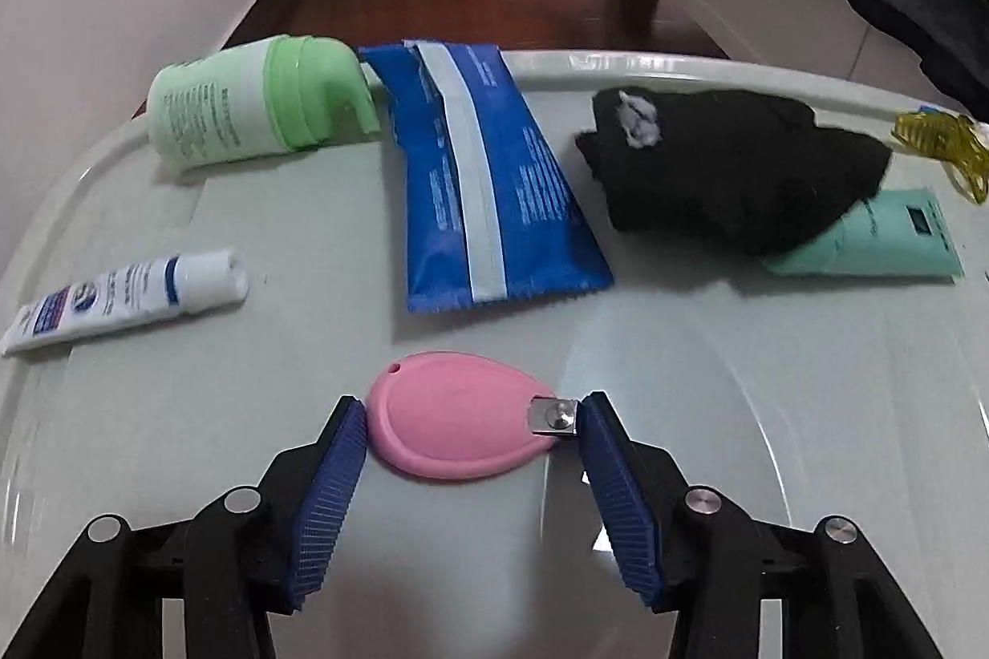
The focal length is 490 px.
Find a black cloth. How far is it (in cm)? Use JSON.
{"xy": [735, 167], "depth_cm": 12.0}
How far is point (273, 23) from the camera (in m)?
1.091
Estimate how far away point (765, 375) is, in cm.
12.5
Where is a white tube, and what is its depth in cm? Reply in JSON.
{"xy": [126, 301], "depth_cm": 13.1}
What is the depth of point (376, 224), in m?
0.161
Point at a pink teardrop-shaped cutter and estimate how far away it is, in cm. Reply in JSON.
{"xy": [453, 430], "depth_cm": 11.5}
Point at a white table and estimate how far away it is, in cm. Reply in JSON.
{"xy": [833, 450], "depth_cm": 11.0}
